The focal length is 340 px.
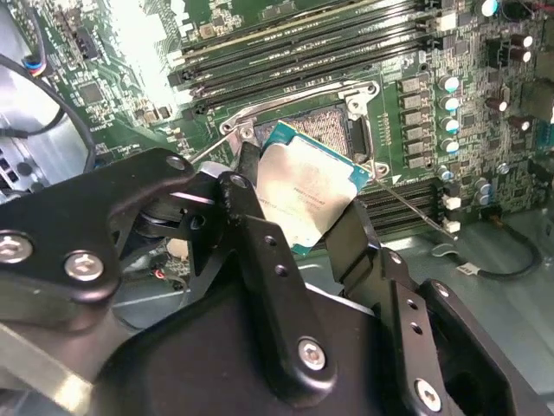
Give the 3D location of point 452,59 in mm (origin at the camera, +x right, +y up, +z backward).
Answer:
(105, 87, -202)

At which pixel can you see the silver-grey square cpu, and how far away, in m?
(303, 191), 0.141 m

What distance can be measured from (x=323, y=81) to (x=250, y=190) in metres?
0.125

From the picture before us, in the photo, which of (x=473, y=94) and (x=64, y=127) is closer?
(x=473, y=94)

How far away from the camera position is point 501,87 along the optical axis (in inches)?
8.26

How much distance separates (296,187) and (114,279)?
0.089 metres

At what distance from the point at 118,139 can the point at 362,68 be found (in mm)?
164

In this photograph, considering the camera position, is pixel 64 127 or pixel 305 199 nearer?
pixel 305 199

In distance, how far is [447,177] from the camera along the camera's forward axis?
0.766 ft

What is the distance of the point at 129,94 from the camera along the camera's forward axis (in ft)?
0.700

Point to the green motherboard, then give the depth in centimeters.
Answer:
[142,39], 19.7 centimeters

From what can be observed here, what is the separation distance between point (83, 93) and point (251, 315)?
205 mm

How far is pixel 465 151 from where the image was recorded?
232 millimetres

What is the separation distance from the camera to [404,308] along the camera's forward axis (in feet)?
0.297

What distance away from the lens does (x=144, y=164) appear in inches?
3.79

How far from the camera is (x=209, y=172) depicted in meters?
0.121

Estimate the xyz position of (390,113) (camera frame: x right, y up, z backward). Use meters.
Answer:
(0.074, 0.059, -0.218)

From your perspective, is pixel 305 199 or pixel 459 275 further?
pixel 459 275

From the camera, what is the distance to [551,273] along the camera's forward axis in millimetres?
207
